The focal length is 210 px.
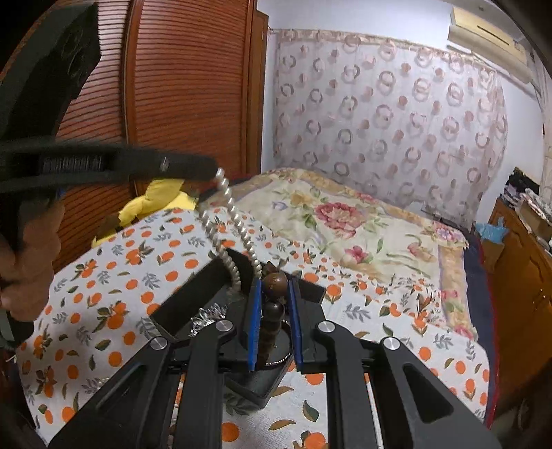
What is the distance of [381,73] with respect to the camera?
49.37 inches

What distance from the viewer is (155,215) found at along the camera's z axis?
16.27 inches

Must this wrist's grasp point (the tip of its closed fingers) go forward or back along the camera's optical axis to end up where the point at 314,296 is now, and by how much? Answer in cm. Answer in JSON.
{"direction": "forward", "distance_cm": 8.0}

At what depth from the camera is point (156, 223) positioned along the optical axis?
0.39m

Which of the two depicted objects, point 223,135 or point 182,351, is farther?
point 223,135

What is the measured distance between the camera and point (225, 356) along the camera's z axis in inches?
2.54

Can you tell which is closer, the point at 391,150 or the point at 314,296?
the point at 314,296

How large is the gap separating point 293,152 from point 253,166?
78.9 cm

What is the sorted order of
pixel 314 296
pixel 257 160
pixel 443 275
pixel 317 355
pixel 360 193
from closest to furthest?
pixel 317 355, pixel 314 296, pixel 443 275, pixel 360 193, pixel 257 160

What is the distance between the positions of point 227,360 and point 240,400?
0.485 ft

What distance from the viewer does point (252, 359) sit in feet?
0.21

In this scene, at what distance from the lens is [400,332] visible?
0.706 ft

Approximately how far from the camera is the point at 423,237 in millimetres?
897

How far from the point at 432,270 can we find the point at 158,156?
3.154ft

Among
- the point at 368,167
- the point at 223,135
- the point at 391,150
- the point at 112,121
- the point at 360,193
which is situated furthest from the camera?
the point at 368,167

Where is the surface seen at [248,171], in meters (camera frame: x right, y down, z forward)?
(-0.176, -0.414, 1.381)

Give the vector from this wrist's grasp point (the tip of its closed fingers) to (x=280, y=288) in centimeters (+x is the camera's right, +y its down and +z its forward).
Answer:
(0.2, -0.7, -1.7)

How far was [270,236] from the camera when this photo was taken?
0.68 m

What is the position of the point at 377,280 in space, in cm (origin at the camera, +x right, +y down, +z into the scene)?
(35.2, 16.1, 65.4)

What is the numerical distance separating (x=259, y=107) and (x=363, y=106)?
942mm

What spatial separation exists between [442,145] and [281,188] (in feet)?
4.80

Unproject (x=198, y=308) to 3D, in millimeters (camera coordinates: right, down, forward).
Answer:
(-90, 89, 227)

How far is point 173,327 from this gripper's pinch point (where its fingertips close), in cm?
14.1

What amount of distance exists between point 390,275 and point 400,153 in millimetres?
1381

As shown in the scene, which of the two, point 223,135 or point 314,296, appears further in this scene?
point 223,135

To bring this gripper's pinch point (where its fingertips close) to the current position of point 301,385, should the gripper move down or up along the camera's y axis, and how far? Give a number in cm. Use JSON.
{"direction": "down", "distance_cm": 11.5}

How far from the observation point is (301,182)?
1.25 metres
